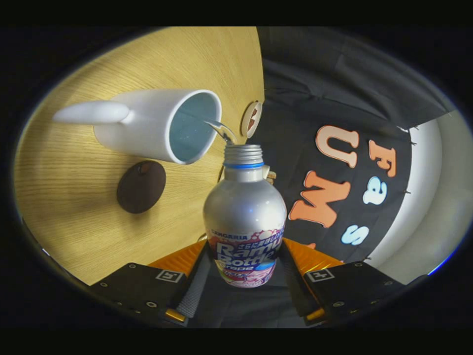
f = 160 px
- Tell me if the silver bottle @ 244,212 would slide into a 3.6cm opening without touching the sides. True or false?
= False
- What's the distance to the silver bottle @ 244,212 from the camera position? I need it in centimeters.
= 10.2
